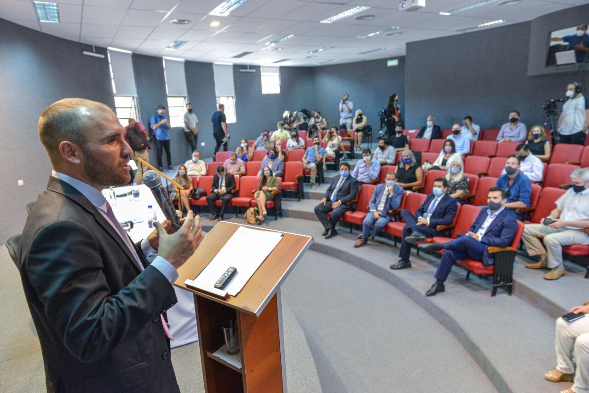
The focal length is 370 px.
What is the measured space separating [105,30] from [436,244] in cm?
660

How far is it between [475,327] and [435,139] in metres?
5.70

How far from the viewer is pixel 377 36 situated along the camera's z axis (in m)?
8.62

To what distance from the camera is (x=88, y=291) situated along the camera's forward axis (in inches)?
34.2

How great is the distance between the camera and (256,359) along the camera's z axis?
58.4 inches

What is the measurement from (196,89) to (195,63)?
785mm

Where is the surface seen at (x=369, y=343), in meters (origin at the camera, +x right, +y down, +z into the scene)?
(0.67, 1.31, 3.27)

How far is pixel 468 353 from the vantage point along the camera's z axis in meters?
3.05

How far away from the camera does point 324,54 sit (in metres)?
11.7

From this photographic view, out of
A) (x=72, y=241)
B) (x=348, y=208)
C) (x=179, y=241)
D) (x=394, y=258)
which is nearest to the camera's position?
(x=72, y=241)

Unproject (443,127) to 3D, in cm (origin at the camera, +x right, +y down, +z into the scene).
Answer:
(392, -181, 965)

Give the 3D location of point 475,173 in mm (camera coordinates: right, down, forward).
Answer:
(3058, -392, 6184)

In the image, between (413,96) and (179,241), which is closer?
(179,241)

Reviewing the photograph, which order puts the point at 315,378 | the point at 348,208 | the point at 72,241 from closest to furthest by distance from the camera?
the point at 72,241 < the point at 315,378 < the point at 348,208

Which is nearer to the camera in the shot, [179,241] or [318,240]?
[179,241]

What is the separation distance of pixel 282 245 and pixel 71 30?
22.8 feet

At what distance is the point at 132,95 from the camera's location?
9.30 meters

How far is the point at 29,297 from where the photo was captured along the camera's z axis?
0.93 metres

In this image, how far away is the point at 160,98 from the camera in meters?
10.4

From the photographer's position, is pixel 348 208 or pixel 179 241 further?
pixel 348 208

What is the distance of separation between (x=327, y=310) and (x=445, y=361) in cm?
124

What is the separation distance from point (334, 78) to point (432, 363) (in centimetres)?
1374

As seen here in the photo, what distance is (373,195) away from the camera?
5266mm
